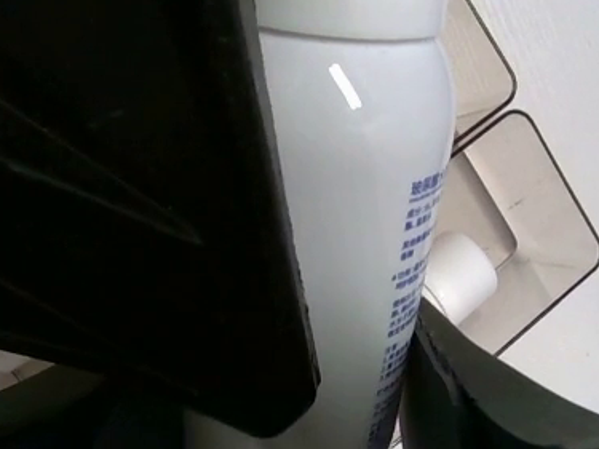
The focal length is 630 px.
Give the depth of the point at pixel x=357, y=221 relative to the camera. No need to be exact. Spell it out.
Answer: Nine centimetres
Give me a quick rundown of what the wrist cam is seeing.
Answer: A white bottle-like container with blue Chinese text fills the middle of the view, right up close between dark gripper parts. Behind it are clear trays with dark rims on a white surface, and a small white cylinder is partly visible there. A big black gripper part blocks much of the left side.
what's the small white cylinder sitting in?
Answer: It's in a clear, dark-rimmed tray.
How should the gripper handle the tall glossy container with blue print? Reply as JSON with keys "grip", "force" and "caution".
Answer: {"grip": "close the jaws around the sides of the body", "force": "firm but moderate", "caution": "the surface looks smooth, so watch for slipping and don't squeeze hard enough to dent it"}
